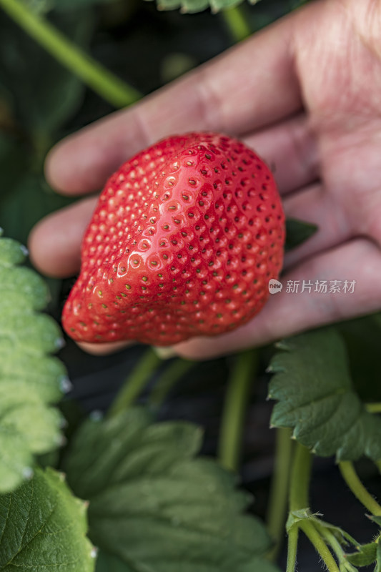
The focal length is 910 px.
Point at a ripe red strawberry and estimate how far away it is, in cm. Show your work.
Position in the image: (179, 244)
Endpoints: (84, 339), (262, 161)
Size in pixels = √((262 − 84)² + (339 − 161)²) = 252 px
True size ≈ 6.0 cm
Distance from the camera = focal length × true size ÷ size in pixels = 910 × 6.0 ÷ 252 = 21.7 cm
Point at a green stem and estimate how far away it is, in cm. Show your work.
Position in the image: (279, 490)
Endpoints: (274, 560), (285, 427)
Size in pixels = √((285 − 274)² + (560 − 427)²) = 133 px
True size ≈ 4.0 cm
Distance from the camera = focal length × true size ÷ size in pixels = 910 × 4.0 ÷ 133 = 27.4 cm
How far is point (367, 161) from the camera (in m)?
0.247
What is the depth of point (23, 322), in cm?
21.3
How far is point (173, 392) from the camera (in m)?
0.302
